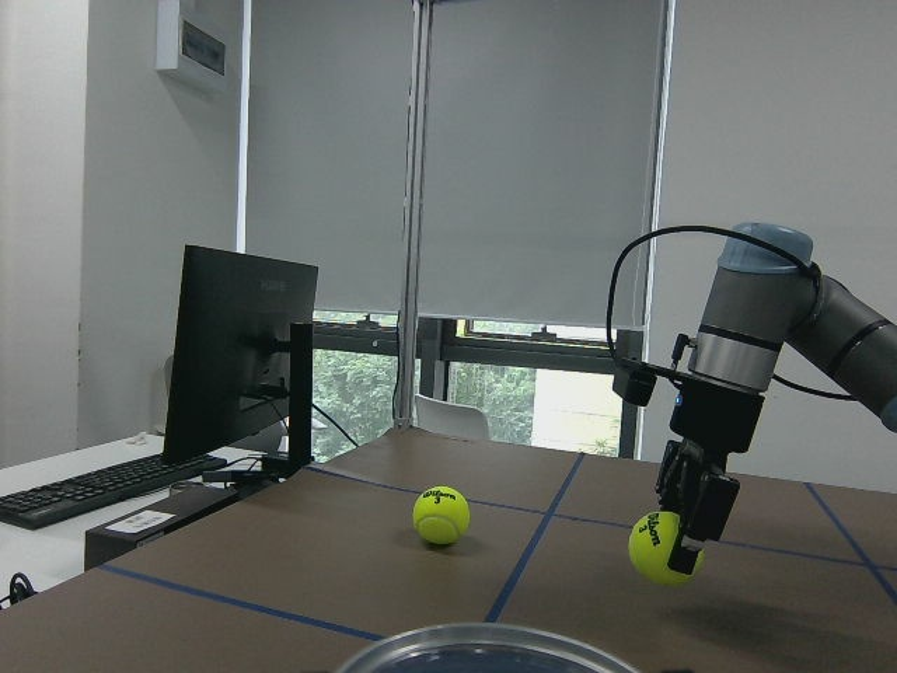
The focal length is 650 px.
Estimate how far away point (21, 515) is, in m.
1.009
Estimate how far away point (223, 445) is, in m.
1.055
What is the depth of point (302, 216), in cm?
276.6
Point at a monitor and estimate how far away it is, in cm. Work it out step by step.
Position in the image: (241, 300)
Endpoints: (237, 440), (251, 256)
Span in the image = √((251 - 237)² + (440 - 256)²) = 185 px
Real span ≈ 31.2 cm
Distance = focal length · real span / span in the image = 650 · 31.2 / 185 = 109.6 cm
